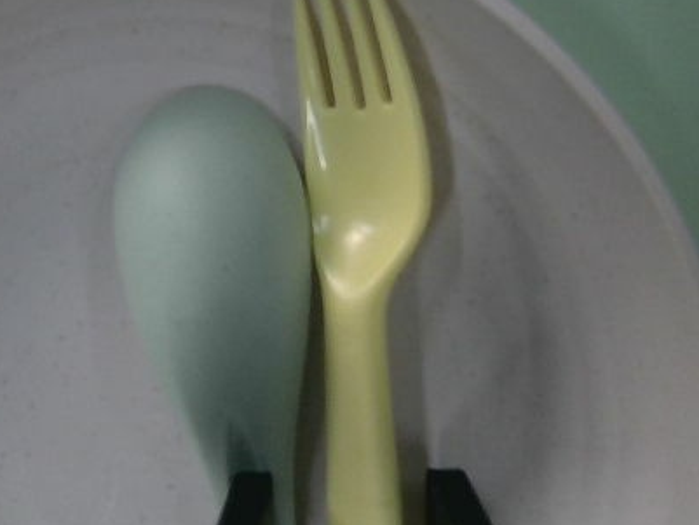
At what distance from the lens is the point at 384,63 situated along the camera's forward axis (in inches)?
5.68

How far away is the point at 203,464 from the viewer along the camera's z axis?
16.3cm

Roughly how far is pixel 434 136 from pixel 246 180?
0.117 ft

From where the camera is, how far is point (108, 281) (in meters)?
0.158

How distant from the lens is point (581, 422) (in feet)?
0.507

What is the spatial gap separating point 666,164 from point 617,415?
0.048m

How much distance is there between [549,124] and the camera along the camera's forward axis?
0.452 feet

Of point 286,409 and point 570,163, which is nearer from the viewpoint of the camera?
point 570,163

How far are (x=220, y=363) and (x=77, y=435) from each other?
3.6cm

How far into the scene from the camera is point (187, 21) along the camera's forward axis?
0.479 feet

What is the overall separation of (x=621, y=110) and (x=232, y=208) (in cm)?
7.5

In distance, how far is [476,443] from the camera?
0.529ft

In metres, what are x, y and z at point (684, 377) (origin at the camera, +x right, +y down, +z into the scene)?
(0.056, 0.019, 0.142)

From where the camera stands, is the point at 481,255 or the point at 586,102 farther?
the point at 481,255

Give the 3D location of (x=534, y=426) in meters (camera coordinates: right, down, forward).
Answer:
(0.035, 0.031, 0.158)

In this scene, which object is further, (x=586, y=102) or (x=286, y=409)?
(x=286, y=409)

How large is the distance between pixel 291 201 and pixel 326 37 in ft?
0.101

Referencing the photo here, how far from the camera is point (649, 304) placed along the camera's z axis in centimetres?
14.2

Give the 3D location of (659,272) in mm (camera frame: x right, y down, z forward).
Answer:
(51, 2, 139)

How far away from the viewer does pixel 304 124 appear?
0.493 feet

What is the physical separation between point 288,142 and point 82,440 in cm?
7.4
